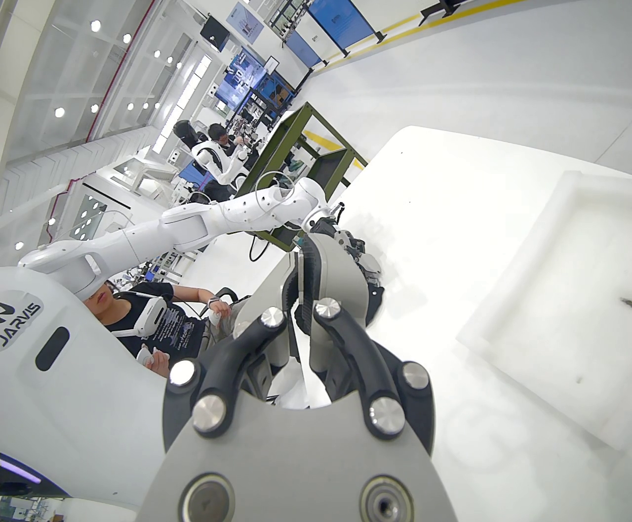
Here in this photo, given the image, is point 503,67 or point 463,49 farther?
point 463,49

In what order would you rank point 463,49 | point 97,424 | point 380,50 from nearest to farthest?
point 97,424, point 463,49, point 380,50

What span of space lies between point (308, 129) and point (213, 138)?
4.413ft

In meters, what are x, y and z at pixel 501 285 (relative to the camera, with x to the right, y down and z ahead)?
(0.260, 0.049, 0.302)

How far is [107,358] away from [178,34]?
6.33 meters

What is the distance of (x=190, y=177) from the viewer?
165.92 inches

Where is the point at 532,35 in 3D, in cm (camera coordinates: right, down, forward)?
(125.5, -118.3, 112.3)

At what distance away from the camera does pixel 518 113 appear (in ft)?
3.36

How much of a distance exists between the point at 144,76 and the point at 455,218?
614.3 centimetres

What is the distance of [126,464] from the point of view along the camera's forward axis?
314mm

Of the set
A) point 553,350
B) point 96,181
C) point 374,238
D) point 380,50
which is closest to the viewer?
point 553,350

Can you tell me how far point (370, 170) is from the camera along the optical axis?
69.9 centimetres

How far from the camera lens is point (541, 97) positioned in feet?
3.15

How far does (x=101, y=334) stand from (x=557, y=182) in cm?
72.7

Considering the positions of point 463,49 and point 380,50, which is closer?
point 463,49

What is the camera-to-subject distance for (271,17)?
4.04 m

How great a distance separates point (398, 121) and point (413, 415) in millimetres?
2074

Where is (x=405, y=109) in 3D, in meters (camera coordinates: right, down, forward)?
(0.749, -1.059, 1.749)

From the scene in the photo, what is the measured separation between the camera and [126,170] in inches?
191.24

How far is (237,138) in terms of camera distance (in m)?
2.09

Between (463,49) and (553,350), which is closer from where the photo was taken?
(553,350)

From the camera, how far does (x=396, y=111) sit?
1829mm

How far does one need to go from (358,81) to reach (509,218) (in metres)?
3.16
